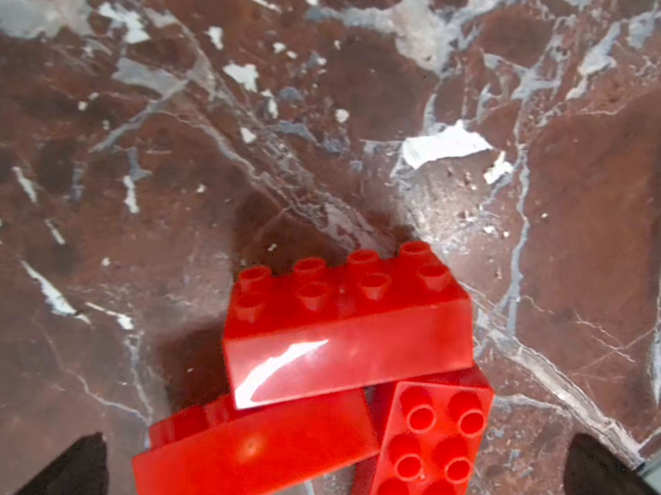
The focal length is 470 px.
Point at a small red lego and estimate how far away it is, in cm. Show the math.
Pixel: (224, 455)
Opposite edges: (136, 486), (365, 400)
Size in the image = √((365 - 136)² + (486 - 400)²) = 245 px
Actual size ≈ 6.4 cm
Depth = focal length × actual size / size in the image = 470 × 6.4 / 245 = 12.3 cm
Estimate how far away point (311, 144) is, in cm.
13.5
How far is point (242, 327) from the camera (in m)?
0.117
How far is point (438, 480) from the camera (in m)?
0.150
